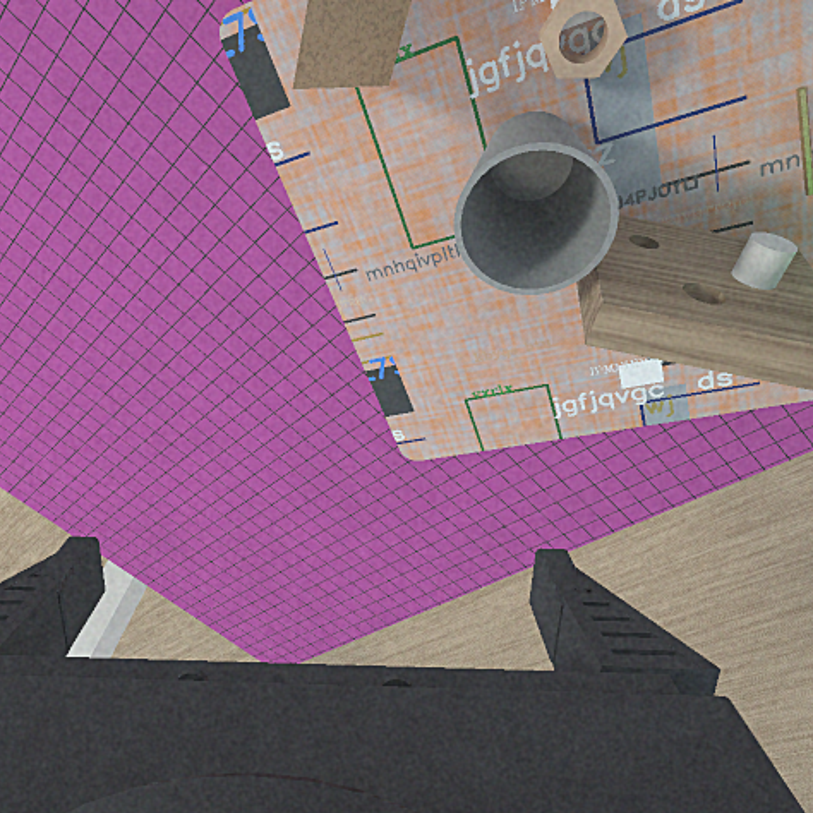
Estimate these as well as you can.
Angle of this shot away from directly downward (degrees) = 39 degrees
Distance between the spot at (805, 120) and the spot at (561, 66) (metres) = 0.117 m
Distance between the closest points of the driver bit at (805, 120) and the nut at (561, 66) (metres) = 0.083 m
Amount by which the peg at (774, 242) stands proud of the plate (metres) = 0.019 m
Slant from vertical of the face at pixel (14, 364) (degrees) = 90 degrees
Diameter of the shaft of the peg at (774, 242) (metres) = 0.020 m
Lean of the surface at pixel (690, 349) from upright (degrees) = 90 degrees
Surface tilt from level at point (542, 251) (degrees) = 83 degrees
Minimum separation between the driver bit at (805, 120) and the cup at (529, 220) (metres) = 0.094 m
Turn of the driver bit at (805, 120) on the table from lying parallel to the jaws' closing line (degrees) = 64 degrees
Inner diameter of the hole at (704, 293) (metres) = 0.019 m
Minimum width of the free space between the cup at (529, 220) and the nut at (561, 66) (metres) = 0.017 m
